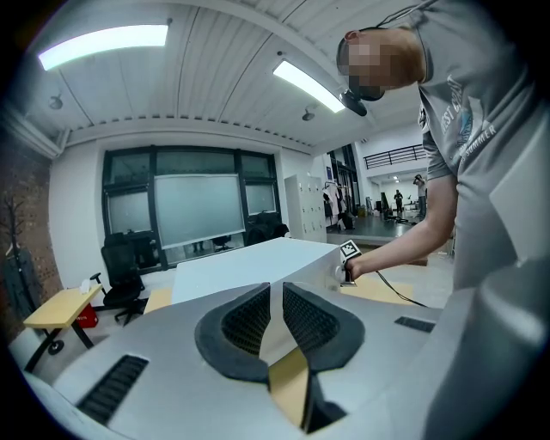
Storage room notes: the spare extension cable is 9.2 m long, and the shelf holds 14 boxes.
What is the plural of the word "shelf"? The plural of "shelf" is "shelves".
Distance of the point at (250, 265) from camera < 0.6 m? Yep
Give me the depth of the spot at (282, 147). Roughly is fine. About 3.0 m
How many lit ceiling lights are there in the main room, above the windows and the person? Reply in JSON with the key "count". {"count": 2}
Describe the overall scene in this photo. A person in a grey T-shirt leans over a white surface in a bright indoor room, reaching toward a small device with a black and white marker on it. Behind them are large windows, an office chair, lockers and an open area with other people in the distance. Dark ribbed gripper fingers are in the foreground.
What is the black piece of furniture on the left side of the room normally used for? Sitting at a desk
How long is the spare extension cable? 9.2 m
